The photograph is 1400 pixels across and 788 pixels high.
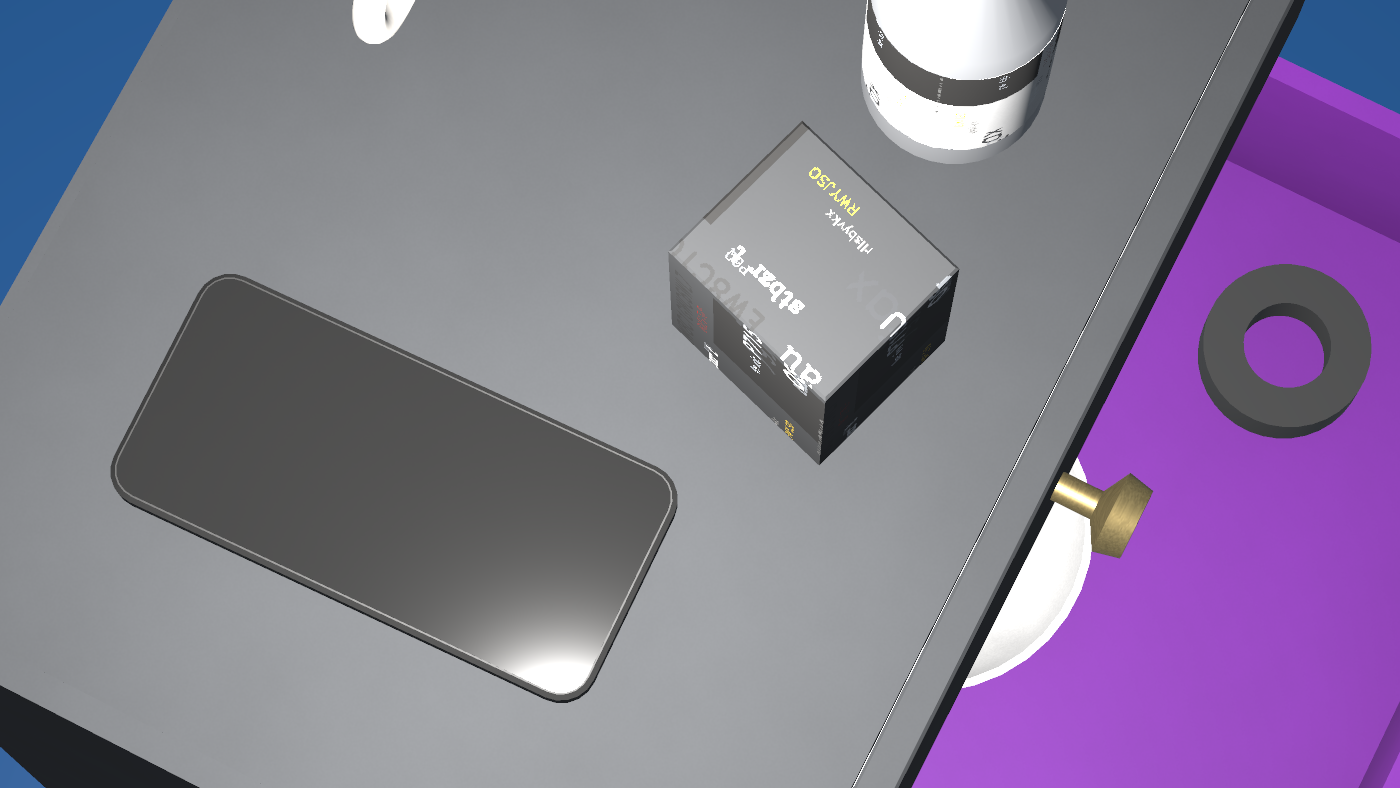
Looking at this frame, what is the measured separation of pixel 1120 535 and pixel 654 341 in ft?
0.55

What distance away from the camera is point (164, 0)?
6.398ft

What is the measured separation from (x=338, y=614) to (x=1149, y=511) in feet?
1.34

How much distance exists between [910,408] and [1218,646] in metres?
0.32

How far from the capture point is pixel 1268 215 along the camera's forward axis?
160.3 cm

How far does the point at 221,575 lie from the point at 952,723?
1.227 ft

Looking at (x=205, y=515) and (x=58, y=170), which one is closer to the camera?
(x=205, y=515)

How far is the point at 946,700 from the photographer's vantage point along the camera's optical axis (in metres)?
1.32

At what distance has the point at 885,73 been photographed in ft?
4.11

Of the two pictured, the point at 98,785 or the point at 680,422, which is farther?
the point at 98,785

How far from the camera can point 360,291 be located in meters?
1.30

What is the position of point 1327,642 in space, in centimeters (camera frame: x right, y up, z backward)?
(22.9, -9.1, -156.6)

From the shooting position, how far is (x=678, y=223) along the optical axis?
1.30 m

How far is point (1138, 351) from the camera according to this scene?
159.2 cm

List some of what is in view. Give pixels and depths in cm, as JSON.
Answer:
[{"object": "phone", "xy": [395, 487], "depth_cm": 127.3}]

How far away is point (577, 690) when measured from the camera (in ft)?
4.13

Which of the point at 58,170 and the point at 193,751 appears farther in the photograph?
the point at 58,170

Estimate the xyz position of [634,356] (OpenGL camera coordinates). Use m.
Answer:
(-0.020, 0.011, -1.290)
